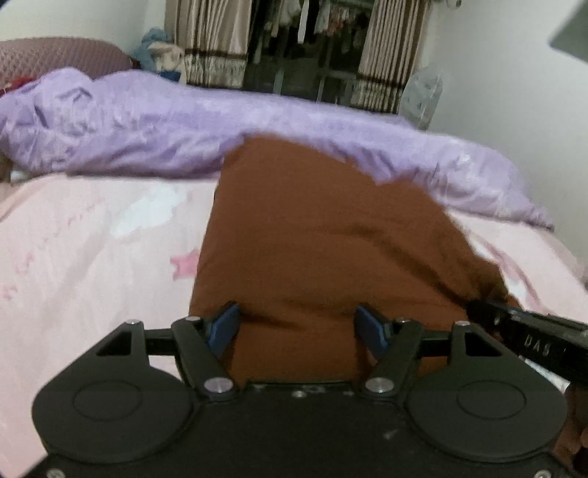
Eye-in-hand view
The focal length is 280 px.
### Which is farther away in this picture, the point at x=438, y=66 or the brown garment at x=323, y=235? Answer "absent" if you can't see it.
The point at x=438, y=66

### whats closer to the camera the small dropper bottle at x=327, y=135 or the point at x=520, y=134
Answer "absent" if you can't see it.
absent

